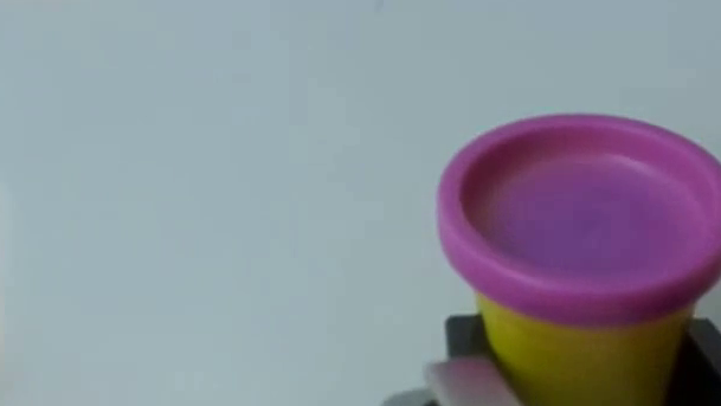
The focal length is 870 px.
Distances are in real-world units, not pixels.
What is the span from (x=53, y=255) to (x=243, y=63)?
66 millimetres

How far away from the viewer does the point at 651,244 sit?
0.13m

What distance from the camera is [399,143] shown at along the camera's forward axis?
0.23 metres

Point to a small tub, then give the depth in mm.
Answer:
(593, 230), 133 mm

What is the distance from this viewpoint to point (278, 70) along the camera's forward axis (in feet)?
0.72

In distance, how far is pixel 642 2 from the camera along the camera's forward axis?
0.23 m

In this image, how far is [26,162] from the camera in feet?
0.71

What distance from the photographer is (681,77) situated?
0.760 ft

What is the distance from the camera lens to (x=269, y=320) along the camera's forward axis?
0.23 m

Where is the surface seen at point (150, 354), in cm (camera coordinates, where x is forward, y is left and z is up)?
(22.5, 5.3, -3.9)

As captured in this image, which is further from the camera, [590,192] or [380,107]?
[380,107]

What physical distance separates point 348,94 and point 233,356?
0.07 meters

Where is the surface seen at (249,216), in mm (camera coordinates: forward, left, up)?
(224, 28, -4)

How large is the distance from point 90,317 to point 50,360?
15mm

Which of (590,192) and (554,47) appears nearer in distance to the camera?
(590,192)

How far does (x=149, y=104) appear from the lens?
0.22 metres

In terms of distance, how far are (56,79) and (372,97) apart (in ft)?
0.25
